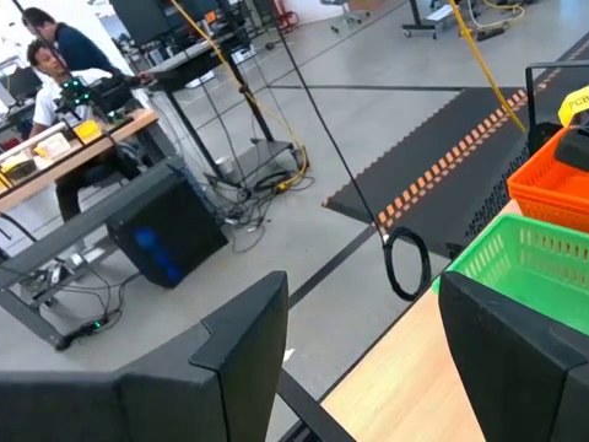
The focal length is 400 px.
Quick one: depth of the green basket at (565,289)?
Answer: 33 centimetres
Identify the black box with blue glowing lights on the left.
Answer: It looks like a desktop computer tower.
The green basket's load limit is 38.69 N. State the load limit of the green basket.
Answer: 38.69 N
Estimate how far the spot at (577,184) lies from the green basket at (565,289) in the physical scene.
Answer: 13 centimetres
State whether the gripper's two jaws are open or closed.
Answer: The gripper's two jaws are open.
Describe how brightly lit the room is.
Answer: The room is brightly and fairly evenly lit.
